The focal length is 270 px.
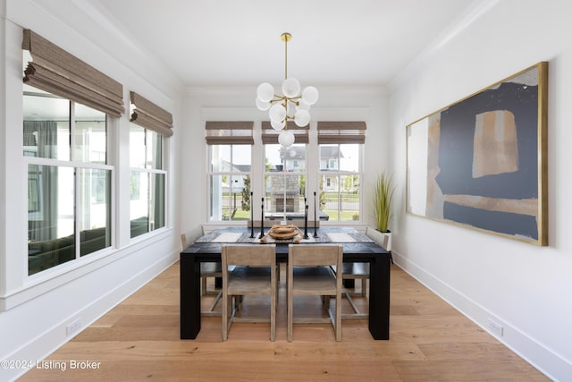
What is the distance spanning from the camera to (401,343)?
2.16m

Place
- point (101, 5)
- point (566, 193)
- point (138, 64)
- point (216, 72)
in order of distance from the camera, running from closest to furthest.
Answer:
point (566, 193) < point (101, 5) < point (138, 64) < point (216, 72)

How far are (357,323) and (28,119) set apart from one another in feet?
10.1

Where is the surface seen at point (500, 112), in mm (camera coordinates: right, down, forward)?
(1724, -631, 2170)

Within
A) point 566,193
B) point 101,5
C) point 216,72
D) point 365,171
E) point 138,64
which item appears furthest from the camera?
point 365,171

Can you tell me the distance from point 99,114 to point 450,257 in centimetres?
393

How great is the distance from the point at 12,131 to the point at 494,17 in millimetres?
3764

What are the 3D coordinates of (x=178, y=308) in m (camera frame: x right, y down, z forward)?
(-1.10, 1.20, 2.76)

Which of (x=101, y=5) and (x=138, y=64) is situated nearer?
(x=101, y=5)

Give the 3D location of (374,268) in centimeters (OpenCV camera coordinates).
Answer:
(73, 64, 223)

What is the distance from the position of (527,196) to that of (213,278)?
349 centimetres

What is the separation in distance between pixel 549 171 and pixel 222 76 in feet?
12.6

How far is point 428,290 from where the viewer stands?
3232 millimetres

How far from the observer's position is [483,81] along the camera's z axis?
2.41 meters

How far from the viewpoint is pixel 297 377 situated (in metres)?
1.78

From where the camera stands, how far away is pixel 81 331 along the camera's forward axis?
2.32 m

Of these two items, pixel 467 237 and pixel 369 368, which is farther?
pixel 467 237

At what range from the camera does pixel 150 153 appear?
372cm

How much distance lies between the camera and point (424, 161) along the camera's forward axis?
3371mm

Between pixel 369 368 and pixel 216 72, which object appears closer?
pixel 369 368

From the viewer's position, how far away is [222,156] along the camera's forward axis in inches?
186

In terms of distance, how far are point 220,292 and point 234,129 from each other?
2.72 metres

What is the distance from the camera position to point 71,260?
234cm
